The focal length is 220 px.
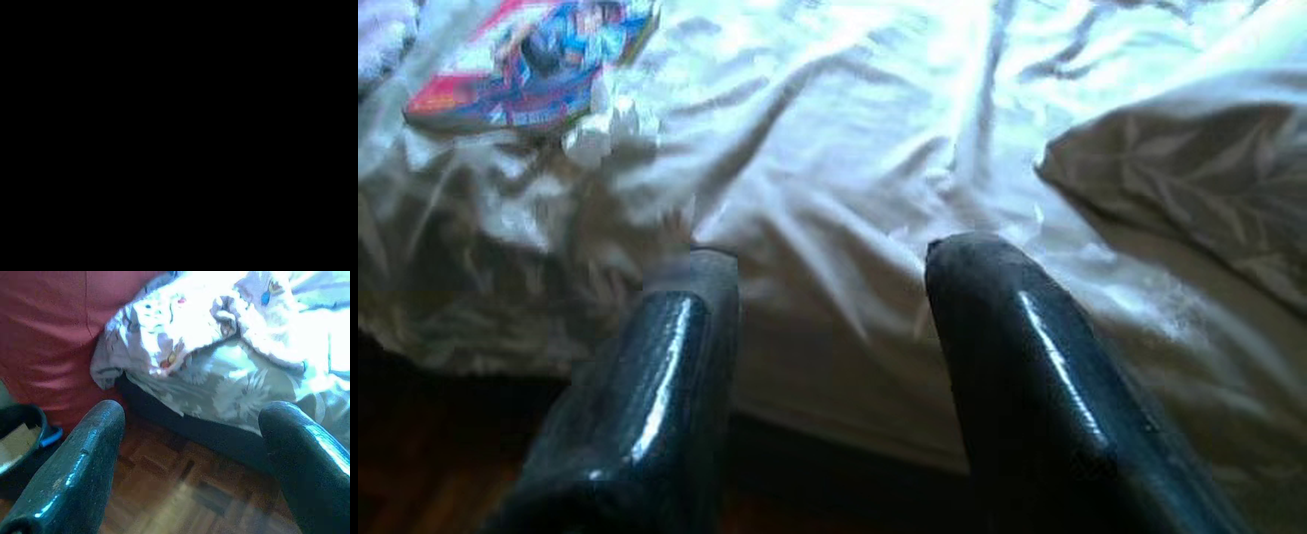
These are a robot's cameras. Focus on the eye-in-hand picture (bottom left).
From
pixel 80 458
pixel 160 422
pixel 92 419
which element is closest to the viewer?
pixel 80 458

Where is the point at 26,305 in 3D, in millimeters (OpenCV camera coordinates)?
(-347, -228, 512)

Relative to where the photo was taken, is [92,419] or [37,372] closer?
[92,419]

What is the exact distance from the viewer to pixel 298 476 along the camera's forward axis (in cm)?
7.3

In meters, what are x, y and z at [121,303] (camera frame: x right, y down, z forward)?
(-0.182, -0.335, 0.737)

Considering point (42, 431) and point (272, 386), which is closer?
point (272, 386)

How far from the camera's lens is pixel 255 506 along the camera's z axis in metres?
0.698

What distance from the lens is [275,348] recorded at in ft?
1.550

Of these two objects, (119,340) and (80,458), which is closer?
(80,458)

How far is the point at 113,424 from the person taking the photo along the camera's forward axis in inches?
3.30

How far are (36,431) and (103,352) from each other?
13.23 inches

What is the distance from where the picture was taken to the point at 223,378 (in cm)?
51.1

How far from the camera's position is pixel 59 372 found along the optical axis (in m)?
0.673

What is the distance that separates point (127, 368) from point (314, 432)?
0.648 meters

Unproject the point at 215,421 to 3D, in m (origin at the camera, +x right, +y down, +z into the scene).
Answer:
(0.107, 0.048, 0.603)

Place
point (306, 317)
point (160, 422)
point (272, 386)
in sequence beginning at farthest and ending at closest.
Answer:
1. point (160, 422)
2. point (306, 317)
3. point (272, 386)

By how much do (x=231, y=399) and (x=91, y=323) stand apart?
473 millimetres

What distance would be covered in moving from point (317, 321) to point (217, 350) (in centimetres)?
27.7

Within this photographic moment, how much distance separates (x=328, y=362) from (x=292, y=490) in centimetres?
47.4

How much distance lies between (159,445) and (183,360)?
41.7 cm

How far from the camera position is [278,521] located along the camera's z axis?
666mm

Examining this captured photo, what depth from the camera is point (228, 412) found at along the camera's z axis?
1.819ft

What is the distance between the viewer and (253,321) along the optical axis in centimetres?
54.2
